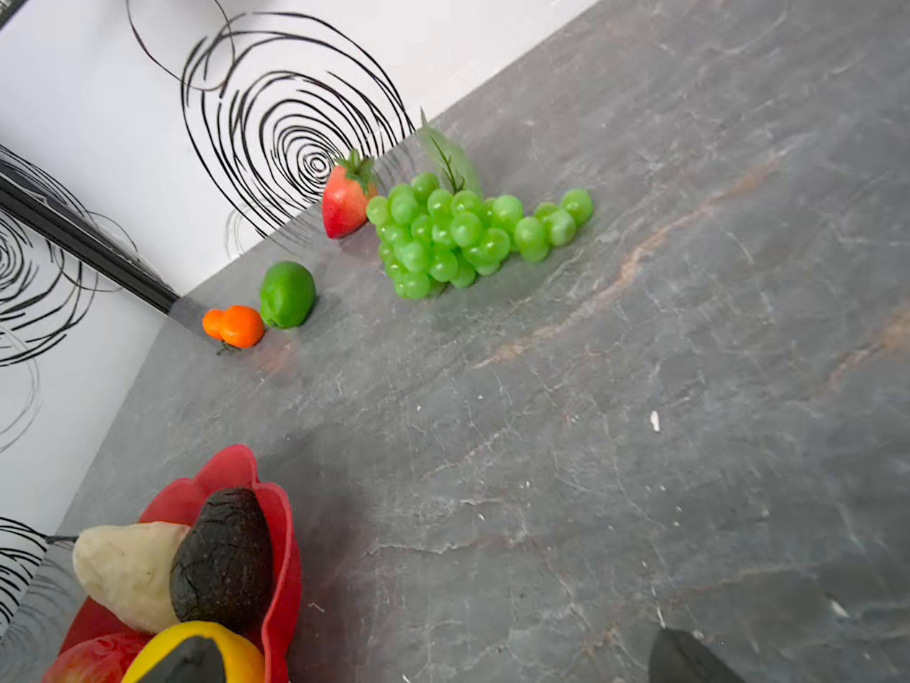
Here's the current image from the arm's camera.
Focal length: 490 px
Which of the red strawberry near <351, 188> or the lemon could the wrist camera touch with a longer straight move?
Answer: the red strawberry
Suppose both were swapped for identical balls at the same spots. Which ball would appear tinier, the avocado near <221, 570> or the red strawberry near <351, 188>?
Answer: the red strawberry
To move the avocado to the centre of the picture, should it be slid left or right?
Answer: right
If someone crossed the lemon over to the gripper's opposite side, would it move right or left as seen by the camera?
Answer: right
